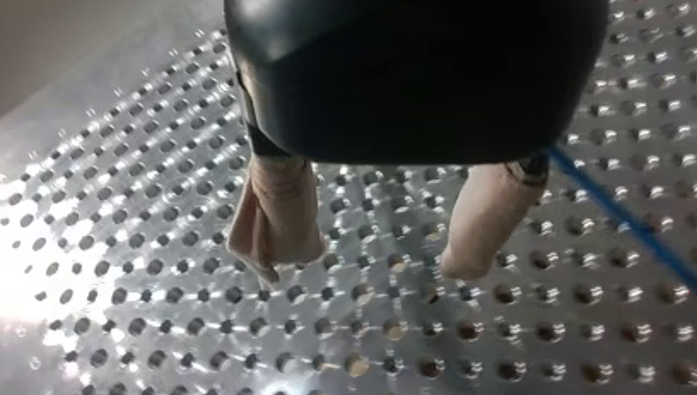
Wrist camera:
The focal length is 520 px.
**How far back from the lens is the surface at (87, 88)? I need it in inches. Answer in JSON.**
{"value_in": 12.8}

**Is the distance from the camera to the surface at (537, 289) greater than the distance to the surface at (29, 173)? Answer in JSON.**
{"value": false}

**Quick check: how far is the surface at (349, 356) from the surface at (199, 347)? I need it in inches. Answer in JSON.**
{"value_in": 2.6}

**Let me know the depth of the surface at (137, 110). I need it in inches. Answer in JSON.**
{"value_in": 12.0}

**how far the surface at (29, 173) from the surface at (137, 110)
I need it in inches. Answer in JSON.**
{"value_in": 2.7}

**is the camera less than 4.5in away from the surface at (199, 347)
Answer in JSON.**
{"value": false}

**Report the depth value at the surface at (349, 356). I need it in inches. Answer in JSON.**
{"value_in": 7.9}

